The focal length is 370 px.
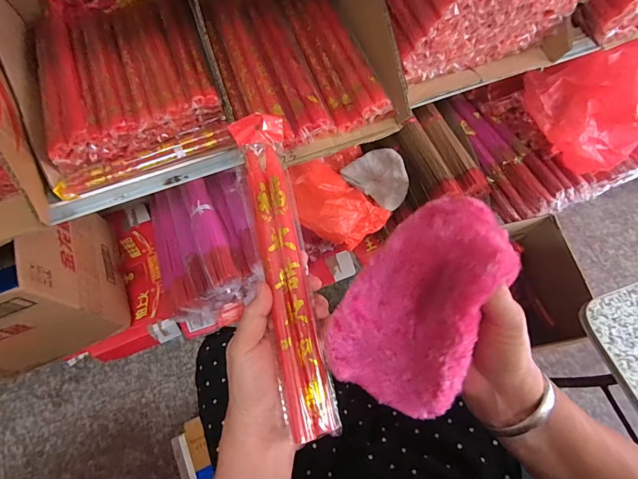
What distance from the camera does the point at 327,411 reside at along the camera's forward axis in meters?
0.292

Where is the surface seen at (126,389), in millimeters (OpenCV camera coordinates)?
(-614, 479, 1163)

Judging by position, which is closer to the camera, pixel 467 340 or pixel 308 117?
pixel 467 340

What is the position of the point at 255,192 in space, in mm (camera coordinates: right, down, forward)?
(-57, -42, 327)

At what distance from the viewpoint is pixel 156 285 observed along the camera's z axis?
3.500 ft

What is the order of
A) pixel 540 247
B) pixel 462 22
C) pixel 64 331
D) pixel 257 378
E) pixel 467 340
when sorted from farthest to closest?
1. pixel 540 247
2. pixel 64 331
3. pixel 462 22
4. pixel 257 378
5. pixel 467 340

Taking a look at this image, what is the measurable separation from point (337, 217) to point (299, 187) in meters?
0.122

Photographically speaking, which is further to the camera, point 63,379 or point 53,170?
point 63,379

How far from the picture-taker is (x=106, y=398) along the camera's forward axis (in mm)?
1162

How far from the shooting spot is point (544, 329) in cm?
101.8

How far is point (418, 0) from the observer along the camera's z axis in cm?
53.5

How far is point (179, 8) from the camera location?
22.99 inches

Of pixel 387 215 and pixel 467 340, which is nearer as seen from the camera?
pixel 467 340

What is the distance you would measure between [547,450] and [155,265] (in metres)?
1.061

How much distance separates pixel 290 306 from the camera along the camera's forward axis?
305 millimetres

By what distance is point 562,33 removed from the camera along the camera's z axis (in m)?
0.623

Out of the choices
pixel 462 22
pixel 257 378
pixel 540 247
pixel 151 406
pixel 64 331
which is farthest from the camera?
pixel 151 406

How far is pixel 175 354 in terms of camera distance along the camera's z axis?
1.191 meters

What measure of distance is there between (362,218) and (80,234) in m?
0.703

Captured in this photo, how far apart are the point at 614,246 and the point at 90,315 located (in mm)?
1580

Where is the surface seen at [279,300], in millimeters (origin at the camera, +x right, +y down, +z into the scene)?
(-33, 51, 304)

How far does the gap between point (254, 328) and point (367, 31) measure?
509 millimetres

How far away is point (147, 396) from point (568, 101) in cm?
143.1
